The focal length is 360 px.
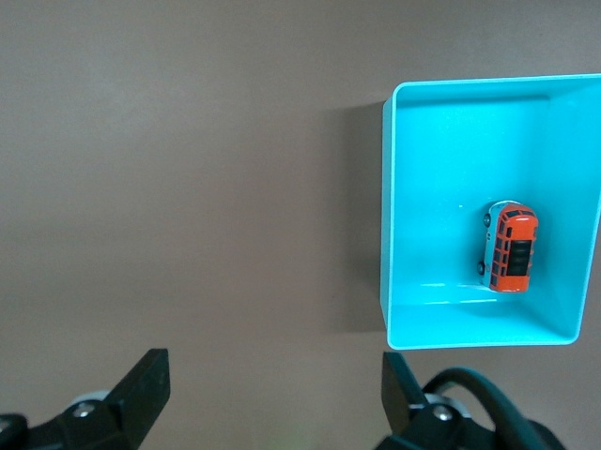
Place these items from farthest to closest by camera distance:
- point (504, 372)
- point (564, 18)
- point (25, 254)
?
point (504, 372) → point (25, 254) → point (564, 18)

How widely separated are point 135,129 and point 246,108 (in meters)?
0.155

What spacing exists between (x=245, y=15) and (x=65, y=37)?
0.236 meters

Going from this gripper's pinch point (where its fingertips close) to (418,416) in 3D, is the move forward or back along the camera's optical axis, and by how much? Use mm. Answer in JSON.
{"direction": "back", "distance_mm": 60}

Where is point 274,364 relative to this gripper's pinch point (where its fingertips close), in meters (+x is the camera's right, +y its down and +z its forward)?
(-0.034, 0.161, 0.417)

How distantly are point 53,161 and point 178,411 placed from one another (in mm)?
438

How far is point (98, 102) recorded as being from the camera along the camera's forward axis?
48.5 centimetres

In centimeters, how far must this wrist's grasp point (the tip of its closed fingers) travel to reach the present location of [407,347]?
34.1

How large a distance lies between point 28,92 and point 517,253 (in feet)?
2.246

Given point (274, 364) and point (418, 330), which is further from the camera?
point (274, 364)

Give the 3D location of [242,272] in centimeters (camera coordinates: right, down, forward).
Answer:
(-9.0, 6.8, 54.3)

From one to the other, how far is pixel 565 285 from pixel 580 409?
0.296m

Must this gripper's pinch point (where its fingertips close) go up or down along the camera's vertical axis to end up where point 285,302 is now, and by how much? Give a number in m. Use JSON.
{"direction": "down", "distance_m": 0.056}

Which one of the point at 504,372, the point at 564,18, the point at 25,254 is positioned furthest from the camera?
the point at 504,372

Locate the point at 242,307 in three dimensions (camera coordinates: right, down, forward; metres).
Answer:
(-0.092, 0.123, 0.556)

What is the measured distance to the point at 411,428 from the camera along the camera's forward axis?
98 millimetres

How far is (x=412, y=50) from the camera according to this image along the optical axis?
18.25 inches

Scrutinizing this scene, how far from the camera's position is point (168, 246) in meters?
0.534

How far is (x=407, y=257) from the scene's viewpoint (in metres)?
0.532

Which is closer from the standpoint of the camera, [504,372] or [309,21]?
[309,21]

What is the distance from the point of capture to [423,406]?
111 millimetres

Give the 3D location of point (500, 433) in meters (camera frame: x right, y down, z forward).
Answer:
(0.053, 0.056, 0.097)

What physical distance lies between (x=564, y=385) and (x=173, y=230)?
2.184 ft

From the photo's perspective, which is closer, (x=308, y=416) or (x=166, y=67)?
(x=166, y=67)

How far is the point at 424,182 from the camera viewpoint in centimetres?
50.4

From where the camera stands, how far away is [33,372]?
591 mm

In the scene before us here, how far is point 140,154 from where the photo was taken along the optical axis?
501 millimetres
